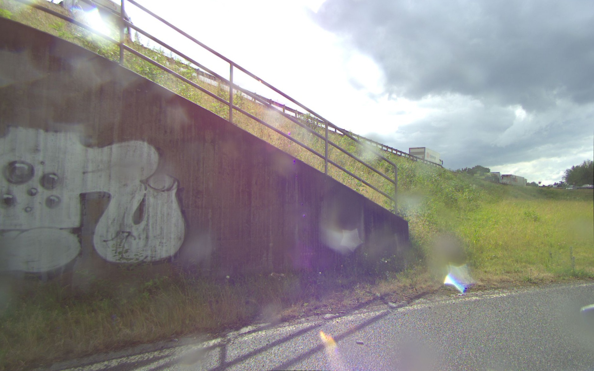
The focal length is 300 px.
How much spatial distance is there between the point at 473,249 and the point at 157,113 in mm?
7910

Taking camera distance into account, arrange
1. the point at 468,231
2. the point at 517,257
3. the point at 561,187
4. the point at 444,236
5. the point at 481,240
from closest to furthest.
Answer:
the point at 517,257
the point at 444,236
the point at 481,240
the point at 468,231
the point at 561,187

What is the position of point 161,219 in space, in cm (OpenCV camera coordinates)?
(-227, 49, 499)

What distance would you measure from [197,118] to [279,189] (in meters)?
1.98

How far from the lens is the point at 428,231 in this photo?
29.9 feet

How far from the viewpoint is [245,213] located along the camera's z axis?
5.70 meters

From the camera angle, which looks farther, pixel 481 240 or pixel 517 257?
pixel 481 240

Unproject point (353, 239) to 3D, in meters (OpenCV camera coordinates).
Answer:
(1.18, 1.08, 6.62)

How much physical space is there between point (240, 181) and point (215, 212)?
72cm

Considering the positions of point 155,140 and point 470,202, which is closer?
point 155,140

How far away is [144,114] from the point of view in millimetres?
4989

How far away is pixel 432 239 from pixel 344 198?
10.4 feet

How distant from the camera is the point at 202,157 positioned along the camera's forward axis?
5.42m

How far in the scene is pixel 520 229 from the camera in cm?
1020

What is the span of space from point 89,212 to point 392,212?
19.3 feet

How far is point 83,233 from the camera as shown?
4.49 metres

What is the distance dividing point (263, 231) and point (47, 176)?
11.2 ft

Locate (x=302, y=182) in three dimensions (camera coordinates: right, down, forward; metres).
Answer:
(0.06, -0.09, 6.28)

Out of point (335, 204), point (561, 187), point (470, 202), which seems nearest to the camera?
point (335, 204)

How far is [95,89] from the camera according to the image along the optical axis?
4659 mm

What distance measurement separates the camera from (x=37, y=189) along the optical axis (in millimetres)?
4230

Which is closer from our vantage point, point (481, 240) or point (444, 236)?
point (444, 236)

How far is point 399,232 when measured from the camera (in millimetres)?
7031
